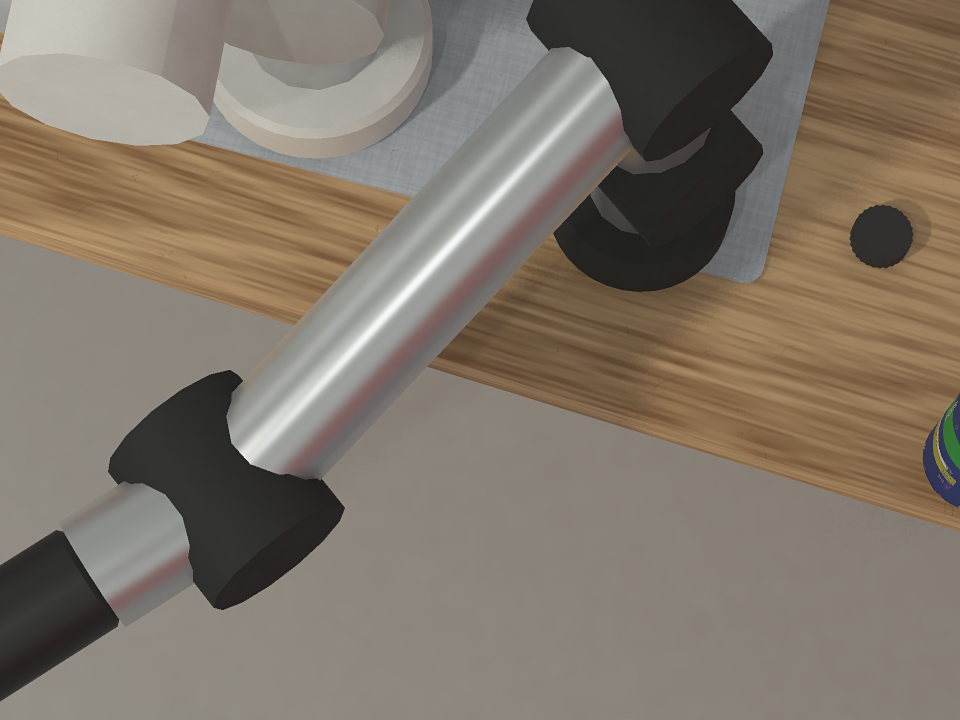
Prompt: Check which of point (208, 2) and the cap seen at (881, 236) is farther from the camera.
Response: the cap seen at (881, 236)

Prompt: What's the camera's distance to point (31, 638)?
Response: approximately 1.04 m

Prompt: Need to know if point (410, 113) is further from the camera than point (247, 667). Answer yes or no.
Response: no

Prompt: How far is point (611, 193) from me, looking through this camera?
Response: approximately 1.16 m

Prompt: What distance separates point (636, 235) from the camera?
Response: approximately 1.22 m

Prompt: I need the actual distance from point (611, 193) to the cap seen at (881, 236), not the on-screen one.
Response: approximately 0.18 m

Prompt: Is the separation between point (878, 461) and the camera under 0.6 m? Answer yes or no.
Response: no

